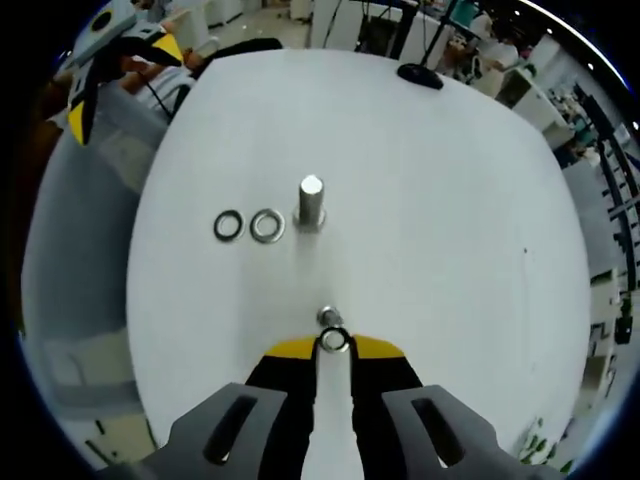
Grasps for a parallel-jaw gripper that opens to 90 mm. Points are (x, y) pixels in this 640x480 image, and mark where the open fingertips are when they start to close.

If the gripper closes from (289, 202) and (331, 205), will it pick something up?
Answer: Yes

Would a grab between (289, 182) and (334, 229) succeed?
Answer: Yes

